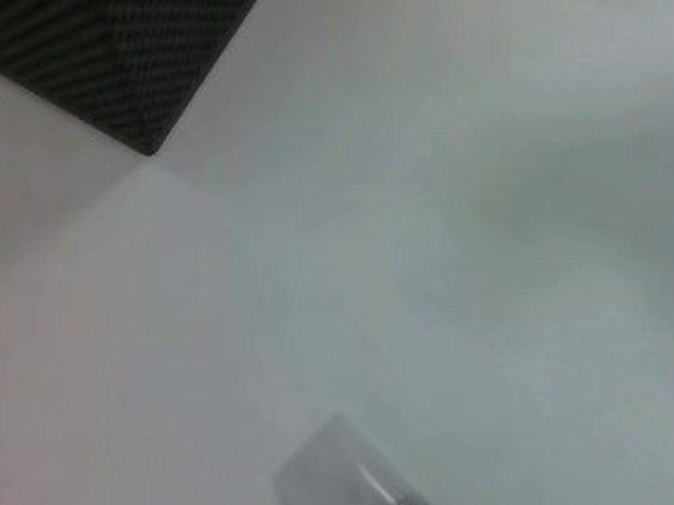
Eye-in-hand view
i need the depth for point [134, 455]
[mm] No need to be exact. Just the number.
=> 201
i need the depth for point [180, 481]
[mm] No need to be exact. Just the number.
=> 200
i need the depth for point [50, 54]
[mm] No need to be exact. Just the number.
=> 189
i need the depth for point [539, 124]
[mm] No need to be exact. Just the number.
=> 222
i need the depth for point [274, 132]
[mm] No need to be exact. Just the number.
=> 219
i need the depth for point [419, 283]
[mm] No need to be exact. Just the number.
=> 212
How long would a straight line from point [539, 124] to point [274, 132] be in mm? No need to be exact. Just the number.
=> 52
